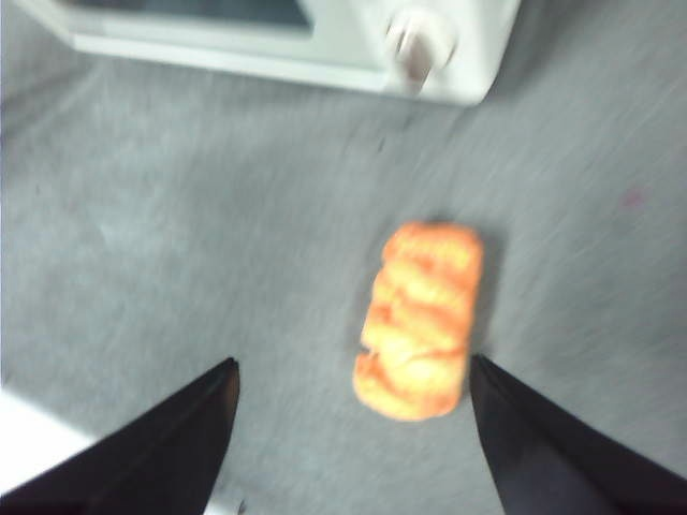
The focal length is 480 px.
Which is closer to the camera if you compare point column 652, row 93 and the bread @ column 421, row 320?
bread @ column 421, row 320
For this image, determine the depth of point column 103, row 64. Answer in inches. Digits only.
17.9
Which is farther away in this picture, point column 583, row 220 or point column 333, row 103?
point column 333, row 103
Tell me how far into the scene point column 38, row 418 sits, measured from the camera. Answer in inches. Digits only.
14.1
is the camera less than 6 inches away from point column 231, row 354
Nope
